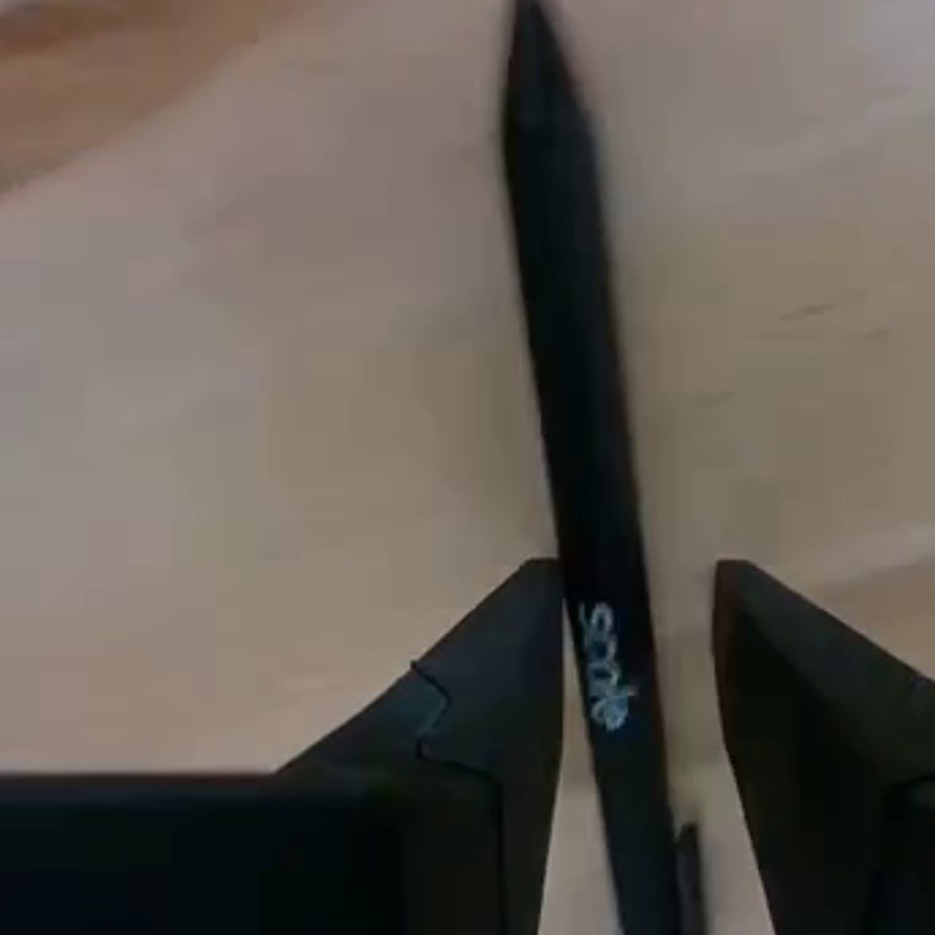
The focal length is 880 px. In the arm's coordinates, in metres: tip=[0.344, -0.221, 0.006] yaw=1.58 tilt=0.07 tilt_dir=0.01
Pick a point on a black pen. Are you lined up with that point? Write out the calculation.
Black pen: at (577, 365)
Where the gripper would land: (649, 605)
Error right in the image ≈ -0.009 m
Error up in the image ≈ 0.031 m
Image right, in the arm's axes = (cos(yaw), sin(yaw)) = (cos(1.58), sin(1.58)) = (-0.009, 1.000)
Image up, in the arm's axes = (-sin(yaw), cos(yaw)) = (-1.000, -0.009)
Move = error right · image right + error up · image up = -0.009 · (-0.009, 1.000) + 0.031 · (-1.000, -0.009) = (-0.031, -0.009) m
New position = tip + move = (0.344, -0.221) + (-0.031, -0.009) = (0.313, -0.230) m
Distance to move = √((-0.031)² + (-0.009)²) = 0.032 m
Lined up (within 0.02 m)? 0.032 ≥ 0.02, so no
